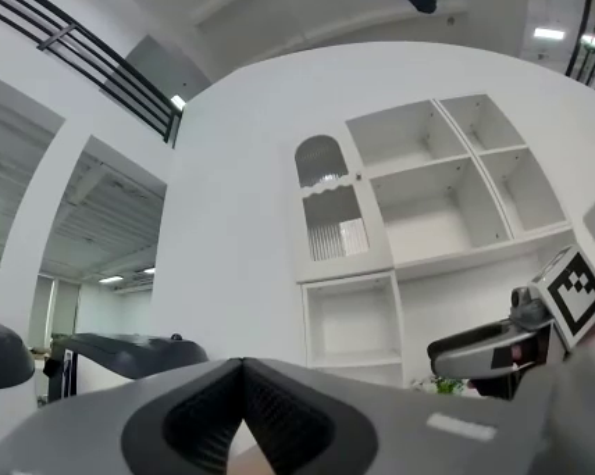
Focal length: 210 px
### What's the distance from my viewpoint to the surface at (357, 335)? [metres]
0.78

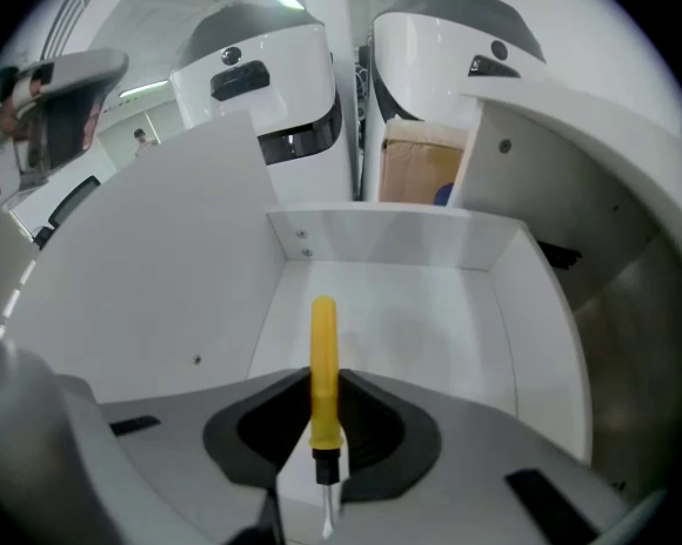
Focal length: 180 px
### What's the distance from my viewpoint to the surface at (457, 247)? [metres]
0.19

